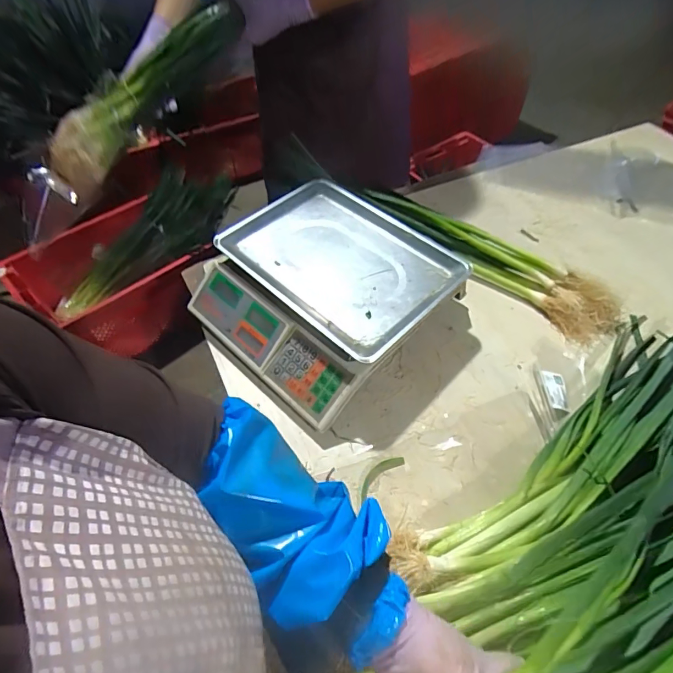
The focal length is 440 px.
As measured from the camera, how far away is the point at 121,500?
8.71 inches

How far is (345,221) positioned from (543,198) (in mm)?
467

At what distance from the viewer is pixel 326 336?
1.950 ft

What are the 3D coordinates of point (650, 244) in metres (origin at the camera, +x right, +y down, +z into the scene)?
(0.592, -0.173, 0.825)

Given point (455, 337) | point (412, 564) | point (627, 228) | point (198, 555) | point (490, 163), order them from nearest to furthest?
point (198, 555) → point (412, 564) → point (455, 337) → point (627, 228) → point (490, 163)

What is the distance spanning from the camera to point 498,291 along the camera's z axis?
0.748 meters

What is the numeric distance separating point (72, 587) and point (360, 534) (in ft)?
0.713

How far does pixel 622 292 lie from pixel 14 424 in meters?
0.839

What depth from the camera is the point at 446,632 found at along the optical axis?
324 millimetres

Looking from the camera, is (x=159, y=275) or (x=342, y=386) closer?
(x=342, y=386)

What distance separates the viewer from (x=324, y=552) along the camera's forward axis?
316mm

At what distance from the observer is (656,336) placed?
0.691 meters

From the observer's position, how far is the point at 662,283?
0.758 metres

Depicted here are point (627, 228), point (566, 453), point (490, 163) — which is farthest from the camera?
point (490, 163)

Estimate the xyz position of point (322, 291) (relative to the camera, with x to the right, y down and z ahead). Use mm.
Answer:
(-21, -67, 648)

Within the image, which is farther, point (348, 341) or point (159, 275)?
point (159, 275)

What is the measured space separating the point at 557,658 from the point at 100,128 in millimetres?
999

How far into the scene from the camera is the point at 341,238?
28.25 inches

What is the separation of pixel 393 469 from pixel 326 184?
1.618ft

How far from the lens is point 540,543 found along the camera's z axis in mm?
463

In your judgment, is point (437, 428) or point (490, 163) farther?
point (490, 163)

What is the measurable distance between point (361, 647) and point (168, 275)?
1.358 meters

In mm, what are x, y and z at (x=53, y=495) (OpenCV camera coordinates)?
(-123, 69, 191)
